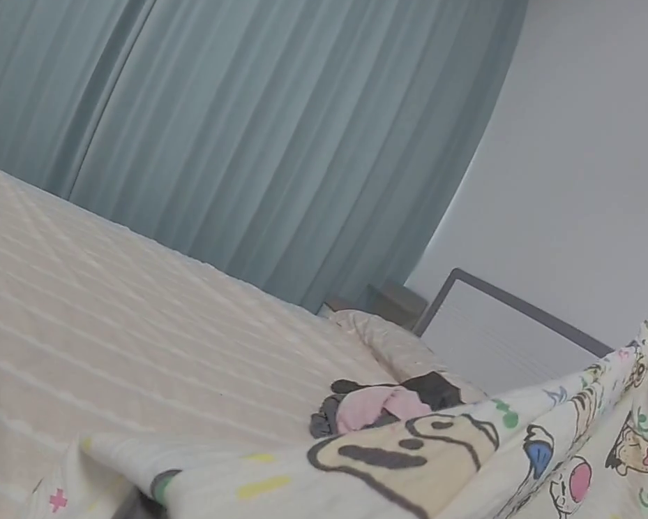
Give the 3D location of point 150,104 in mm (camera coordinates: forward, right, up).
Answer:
(1332, -689, 671)

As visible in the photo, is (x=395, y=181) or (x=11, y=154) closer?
(x=11, y=154)

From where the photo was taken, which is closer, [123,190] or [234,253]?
[123,190]

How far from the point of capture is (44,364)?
1.169 feet

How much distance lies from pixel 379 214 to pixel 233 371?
1363 mm

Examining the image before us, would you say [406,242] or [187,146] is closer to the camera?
[187,146]

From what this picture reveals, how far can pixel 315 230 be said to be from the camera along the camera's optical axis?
5.749ft

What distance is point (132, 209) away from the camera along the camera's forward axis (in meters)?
1.410

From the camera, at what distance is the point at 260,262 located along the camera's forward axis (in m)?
1.689

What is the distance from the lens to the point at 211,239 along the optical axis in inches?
62.02

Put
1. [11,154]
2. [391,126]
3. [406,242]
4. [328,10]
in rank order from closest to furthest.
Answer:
[11,154] < [328,10] < [391,126] < [406,242]

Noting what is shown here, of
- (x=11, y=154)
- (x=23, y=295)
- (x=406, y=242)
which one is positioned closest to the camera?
(x=23, y=295)

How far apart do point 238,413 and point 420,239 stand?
1628 millimetres

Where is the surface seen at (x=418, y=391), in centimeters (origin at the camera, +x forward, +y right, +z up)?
(94.7, 25.8, -33.5)

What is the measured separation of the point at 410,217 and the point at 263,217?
78.2cm

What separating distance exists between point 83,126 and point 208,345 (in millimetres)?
1191

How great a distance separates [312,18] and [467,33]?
0.881 m

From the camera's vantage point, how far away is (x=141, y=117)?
52.46 inches

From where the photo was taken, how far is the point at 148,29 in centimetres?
125.0

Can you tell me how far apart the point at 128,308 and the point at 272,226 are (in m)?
1.068

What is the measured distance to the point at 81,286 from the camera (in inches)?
23.40

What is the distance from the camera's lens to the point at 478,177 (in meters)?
1.889

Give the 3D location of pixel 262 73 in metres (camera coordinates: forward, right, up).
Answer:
(1.479, -0.225, 0.809)
